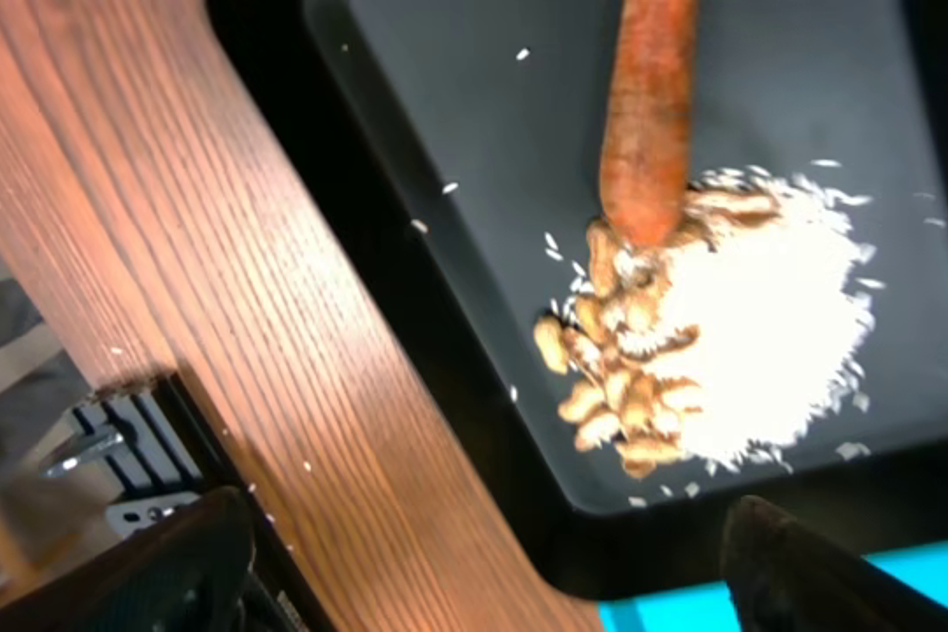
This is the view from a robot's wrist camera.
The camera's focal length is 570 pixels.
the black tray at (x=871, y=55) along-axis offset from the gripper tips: 11cm
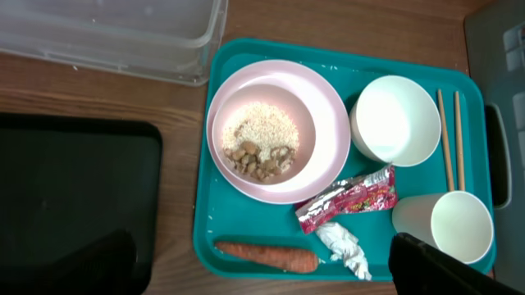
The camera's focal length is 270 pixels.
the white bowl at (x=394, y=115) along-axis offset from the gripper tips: 30cm
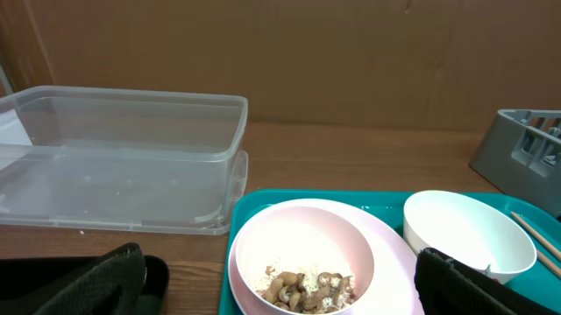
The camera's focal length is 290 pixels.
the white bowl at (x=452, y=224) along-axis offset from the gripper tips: 20cm
